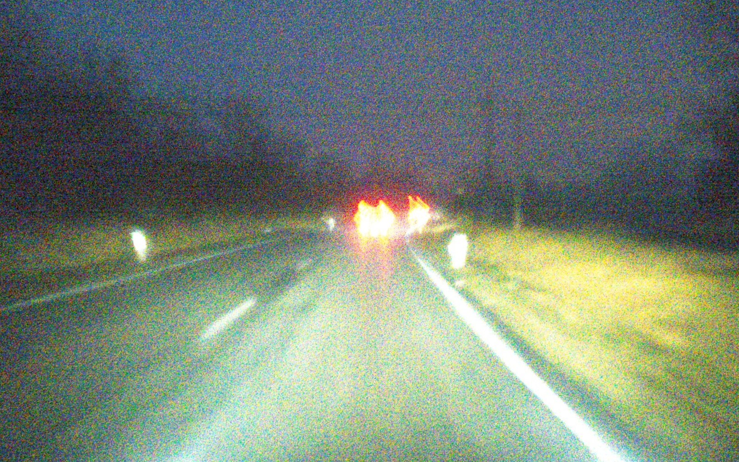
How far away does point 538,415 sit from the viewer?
5746mm

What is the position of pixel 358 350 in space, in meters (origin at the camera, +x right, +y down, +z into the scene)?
(-0.13, 1.30, 8.42)

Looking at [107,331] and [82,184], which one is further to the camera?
[82,184]

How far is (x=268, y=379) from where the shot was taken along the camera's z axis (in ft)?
22.5

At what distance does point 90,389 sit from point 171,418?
1.40 meters

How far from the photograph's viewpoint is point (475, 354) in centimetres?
822

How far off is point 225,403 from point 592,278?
11.1m

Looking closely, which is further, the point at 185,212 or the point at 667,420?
the point at 185,212

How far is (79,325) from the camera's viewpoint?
397 inches

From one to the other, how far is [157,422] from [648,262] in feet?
38.6

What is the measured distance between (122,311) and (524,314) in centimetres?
619

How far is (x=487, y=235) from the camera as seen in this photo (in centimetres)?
3497

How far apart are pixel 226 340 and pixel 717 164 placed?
28.2 m

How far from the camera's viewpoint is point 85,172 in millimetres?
28178

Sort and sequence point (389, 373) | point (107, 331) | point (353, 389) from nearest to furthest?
point (353, 389) → point (389, 373) → point (107, 331)

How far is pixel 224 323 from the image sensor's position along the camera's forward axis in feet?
33.9

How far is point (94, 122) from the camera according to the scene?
3569 centimetres

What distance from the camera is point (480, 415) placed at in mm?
5691

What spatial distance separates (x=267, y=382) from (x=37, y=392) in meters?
1.93

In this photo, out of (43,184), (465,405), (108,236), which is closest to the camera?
(465,405)

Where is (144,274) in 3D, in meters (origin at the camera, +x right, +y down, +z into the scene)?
(-5.64, 1.04, 18.45)

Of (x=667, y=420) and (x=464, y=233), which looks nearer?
(x=667, y=420)

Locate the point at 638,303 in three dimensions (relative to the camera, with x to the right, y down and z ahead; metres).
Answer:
(4.40, 1.13, 11.93)
